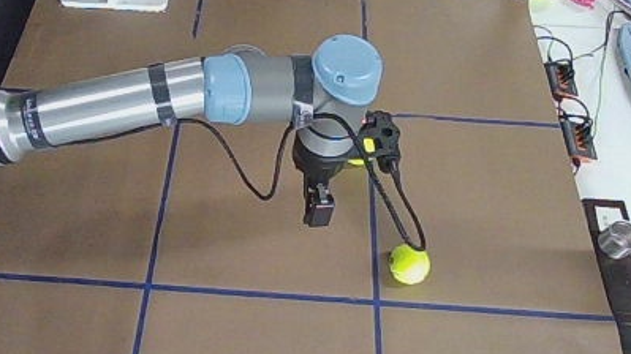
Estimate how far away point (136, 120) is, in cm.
75.2
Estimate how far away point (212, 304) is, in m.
1.003
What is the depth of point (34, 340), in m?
0.969
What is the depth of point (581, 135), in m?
1.282
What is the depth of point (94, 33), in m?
1.365
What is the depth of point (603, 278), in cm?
104.8
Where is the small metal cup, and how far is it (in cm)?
(617, 241), 107.4 cm
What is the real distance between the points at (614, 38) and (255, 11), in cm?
92.0
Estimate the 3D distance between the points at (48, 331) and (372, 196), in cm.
62.4
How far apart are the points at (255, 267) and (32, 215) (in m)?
0.432
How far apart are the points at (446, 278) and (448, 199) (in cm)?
16.0
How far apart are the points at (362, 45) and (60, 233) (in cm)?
71.3
